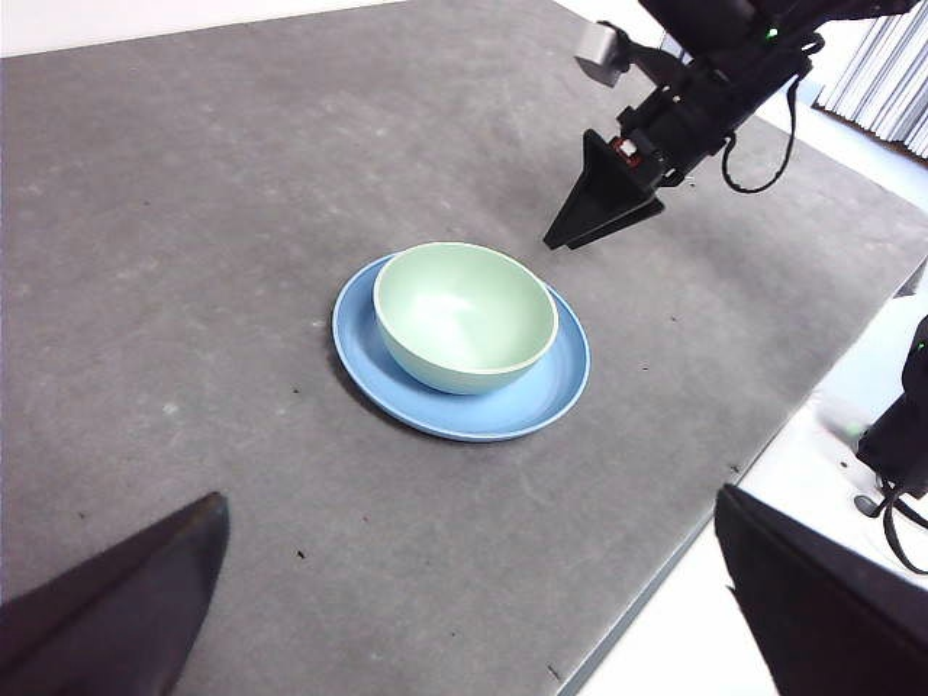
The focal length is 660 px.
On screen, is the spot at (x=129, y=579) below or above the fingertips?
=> below
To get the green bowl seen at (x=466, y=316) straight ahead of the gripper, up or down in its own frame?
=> down
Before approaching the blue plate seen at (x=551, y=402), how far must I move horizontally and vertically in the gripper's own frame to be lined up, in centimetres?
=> right: 5.6 centimetres, then down: 13.9 centimetres
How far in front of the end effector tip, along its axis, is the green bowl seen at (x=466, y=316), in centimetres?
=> 41.7 centimetres
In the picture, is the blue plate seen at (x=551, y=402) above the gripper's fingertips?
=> yes
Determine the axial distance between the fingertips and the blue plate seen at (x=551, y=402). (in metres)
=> 0.343 metres
